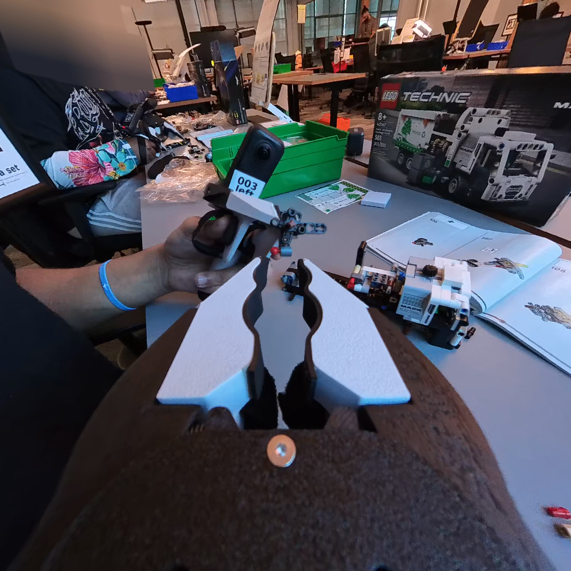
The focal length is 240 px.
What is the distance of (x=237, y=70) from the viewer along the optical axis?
1.17m

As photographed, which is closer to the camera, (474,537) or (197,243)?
(474,537)

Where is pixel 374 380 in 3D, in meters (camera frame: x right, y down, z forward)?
(0.025, 0.027, 0.068)

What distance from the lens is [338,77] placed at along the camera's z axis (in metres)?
2.74

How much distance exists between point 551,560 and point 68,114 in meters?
1.26

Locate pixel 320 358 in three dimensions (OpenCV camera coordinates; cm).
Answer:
(1.1, 2.3, 7.4)

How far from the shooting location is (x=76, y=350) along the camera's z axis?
0.26m

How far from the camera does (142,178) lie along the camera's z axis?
92.8 centimetres

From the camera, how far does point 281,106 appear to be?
4.37 m

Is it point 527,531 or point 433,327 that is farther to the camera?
point 433,327

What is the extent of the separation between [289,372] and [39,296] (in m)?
0.33

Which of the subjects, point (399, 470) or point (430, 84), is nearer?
point (399, 470)

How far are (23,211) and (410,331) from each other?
1.14 meters

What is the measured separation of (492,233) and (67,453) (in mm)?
583

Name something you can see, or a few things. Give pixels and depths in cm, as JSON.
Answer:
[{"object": "assembly", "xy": [293, 228], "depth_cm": 15.7}, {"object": "partly built white truck", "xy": [432, 293], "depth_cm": 22.5}, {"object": "green bin", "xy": [293, 154], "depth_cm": 51.8}, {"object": "open instruction booklet", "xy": [500, 256], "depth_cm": 31.4}]

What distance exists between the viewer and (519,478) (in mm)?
174

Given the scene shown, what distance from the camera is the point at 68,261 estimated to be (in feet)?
3.10

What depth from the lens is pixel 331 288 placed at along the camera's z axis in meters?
0.10
